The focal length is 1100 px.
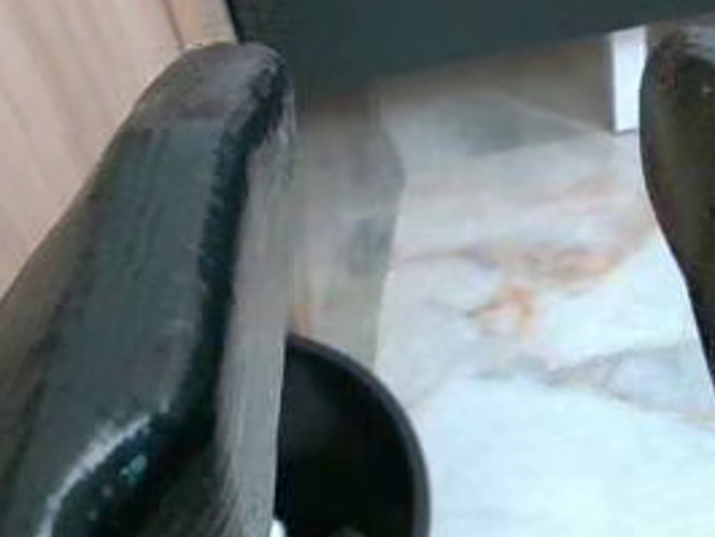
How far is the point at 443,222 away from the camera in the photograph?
3.995 feet

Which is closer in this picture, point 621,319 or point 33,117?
point 33,117

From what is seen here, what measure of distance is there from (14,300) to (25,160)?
84.0cm

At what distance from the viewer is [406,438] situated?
0.69 meters

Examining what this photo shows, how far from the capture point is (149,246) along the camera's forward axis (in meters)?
0.06

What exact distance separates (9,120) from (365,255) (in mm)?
471

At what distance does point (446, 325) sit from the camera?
3.678ft

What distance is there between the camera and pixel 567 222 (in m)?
1.18

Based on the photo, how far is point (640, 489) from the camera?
96.1 cm

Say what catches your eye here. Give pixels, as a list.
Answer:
- bin (335, 476)

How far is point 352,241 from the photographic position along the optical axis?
122.6 centimetres

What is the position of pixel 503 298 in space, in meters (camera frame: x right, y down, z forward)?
(0.146, 0.029, 1.127)

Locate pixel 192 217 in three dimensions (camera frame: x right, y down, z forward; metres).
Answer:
(-0.010, -0.003, 0.065)

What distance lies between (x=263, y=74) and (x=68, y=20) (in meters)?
0.74

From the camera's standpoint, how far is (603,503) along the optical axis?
37.81 inches

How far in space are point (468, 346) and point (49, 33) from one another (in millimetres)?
519
